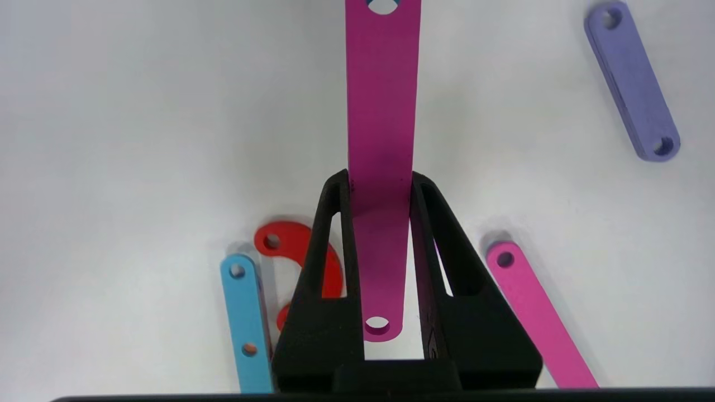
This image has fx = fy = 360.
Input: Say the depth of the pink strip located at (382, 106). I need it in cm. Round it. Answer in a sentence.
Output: The pink strip located at (382, 106) appears at a camera distance of 11 centimetres.
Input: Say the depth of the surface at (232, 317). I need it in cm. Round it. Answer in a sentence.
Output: The surface at (232, 317) appears at a camera distance of 21 centimetres.
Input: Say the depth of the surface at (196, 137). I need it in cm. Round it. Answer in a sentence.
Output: The surface at (196, 137) appears at a camera distance of 21 centimetres.
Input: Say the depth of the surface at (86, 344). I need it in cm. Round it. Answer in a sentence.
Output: The surface at (86, 344) appears at a camera distance of 23 centimetres.
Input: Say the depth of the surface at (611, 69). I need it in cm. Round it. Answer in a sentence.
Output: The surface at (611, 69) appears at a camera distance of 18 centimetres.
